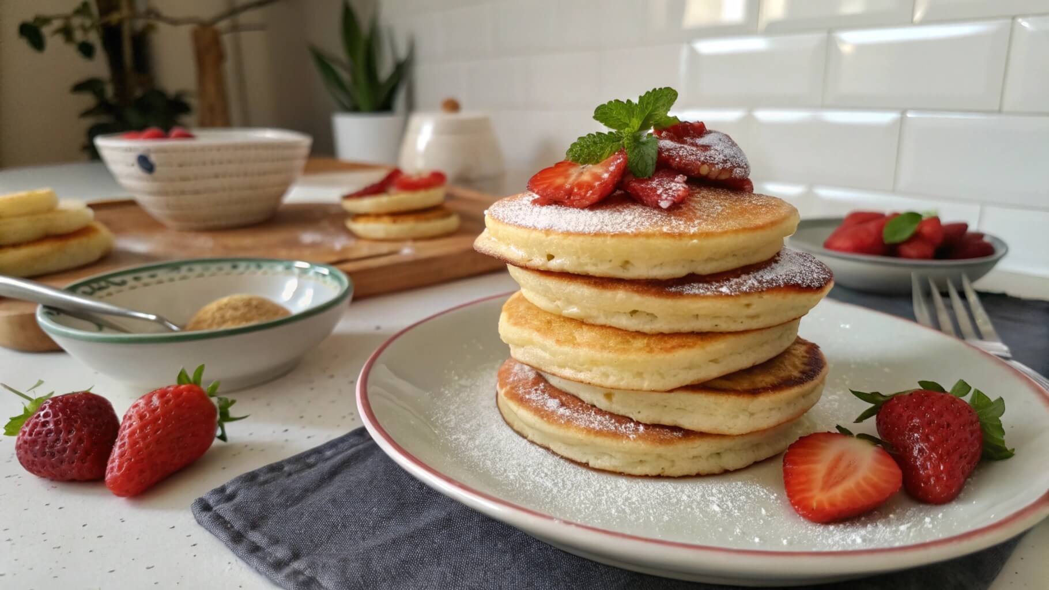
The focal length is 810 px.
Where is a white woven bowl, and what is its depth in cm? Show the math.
Position in the image: (208, 173)
Edges: (113, 175), (300, 173)
Span in pixels = sqrt((300 - 113)**2 + (175 - 173)**2) = 187 px
True span ~ 13.8 cm
Distance = focal length * true span / span in pixels = 810 * 13.8 / 187 = 59.8 cm
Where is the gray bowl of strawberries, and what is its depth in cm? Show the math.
Position in the image: (890, 258)
Edges: (787, 243), (999, 260)
Span in pixels = sqrt((999 - 787)**2 + (260 - 243)**2) = 213 px
True span ~ 11.7 cm
Distance = focal length * true span / span in pixels = 810 * 11.7 / 213 = 44.5 cm
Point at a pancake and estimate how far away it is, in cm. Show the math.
Position in the image: (687, 295)
Edges: (530, 299), (829, 289)
Span in pixels = sqrt((829 - 530)**2 + (299 - 289)**2) = 299 px
True span ~ 10.1 cm
Distance = focal length * true span / span in pixels = 810 * 10.1 / 299 = 27.4 cm
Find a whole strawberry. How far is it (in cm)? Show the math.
Position in the image: (937, 435)
Edges: (857, 418), (1010, 454)
Span in pixels = sqrt((1010 - 857)**2 + (454 - 418)**2) = 157 px
True span ~ 4.8 cm
Distance = focal length * true span / span in pixels = 810 * 4.8 / 157 = 24.8 cm
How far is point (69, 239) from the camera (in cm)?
49.2
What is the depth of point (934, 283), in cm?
43.4
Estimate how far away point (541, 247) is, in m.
0.281
